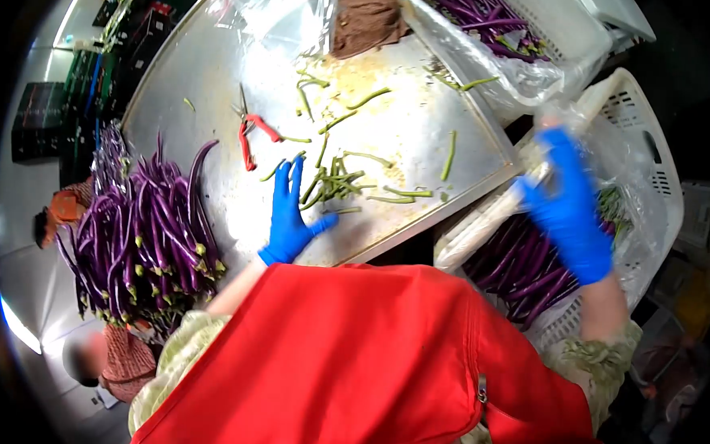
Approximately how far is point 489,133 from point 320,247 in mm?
388

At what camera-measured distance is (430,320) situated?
0.17 m

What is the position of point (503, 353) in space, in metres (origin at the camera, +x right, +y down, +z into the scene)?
(0.134, 0.122, 0.173)

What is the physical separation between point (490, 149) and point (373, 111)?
0.728ft

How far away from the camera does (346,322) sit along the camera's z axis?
15.8 centimetres

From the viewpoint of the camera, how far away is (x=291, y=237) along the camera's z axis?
0.37 metres

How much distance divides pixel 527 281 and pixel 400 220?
0.39 m

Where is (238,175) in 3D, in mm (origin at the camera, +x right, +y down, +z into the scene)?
(-278, -109, 534)

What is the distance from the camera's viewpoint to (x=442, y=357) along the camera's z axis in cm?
16.0

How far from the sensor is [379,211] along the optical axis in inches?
17.59

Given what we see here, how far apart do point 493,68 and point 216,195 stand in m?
0.68

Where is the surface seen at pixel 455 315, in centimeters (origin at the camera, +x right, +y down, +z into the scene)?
(9.0, 8.6, 20.1)

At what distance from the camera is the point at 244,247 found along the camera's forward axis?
573 mm

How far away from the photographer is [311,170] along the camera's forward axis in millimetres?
470

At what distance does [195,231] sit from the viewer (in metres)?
0.56

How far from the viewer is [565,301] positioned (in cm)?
41.7

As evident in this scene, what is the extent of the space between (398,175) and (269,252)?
9.96 inches
